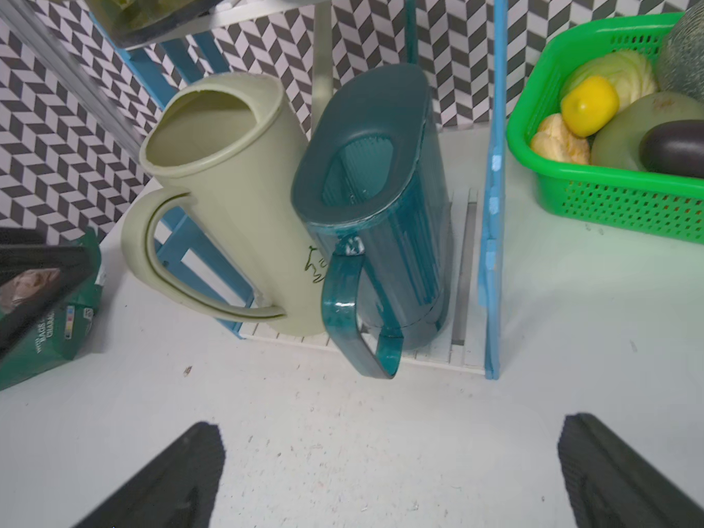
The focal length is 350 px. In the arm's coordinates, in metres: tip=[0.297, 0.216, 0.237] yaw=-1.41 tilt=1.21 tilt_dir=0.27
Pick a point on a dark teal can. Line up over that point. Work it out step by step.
Dark teal can: pixel (413, 252)
Going straight down, the gripper lands at: (450, 513)
Offset right in the image ≈ 0.007 m (measured parallel to the ground, though from here the point appears left of the landing spot)
Offset up in the image ≈ 0.125 m
Image right, in the arm's axes = (cos(yaw), sin(yaw)) = (cos(-1.41), sin(-1.41)) = (0.160, -0.987)
Image up, in the arm's axes = (-sin(yaw), cos(yaw)) = (0.987, 0.160)
Move = offset right × image right + offset up × image up = 0.007 × (0.160, -0.987) + 0.125 × (0.987, 0.160) = (0.124, 0.013) m
New position = tip + move = (0.297, 0.216) + (0.124, 0.013) = (0.421, 0.229) m
Distance to move = √(0.124² + 0.013²) = 0.125 m
Lined up before moving (within 0.02 m)? 0.125 ≥ 0.02, so no
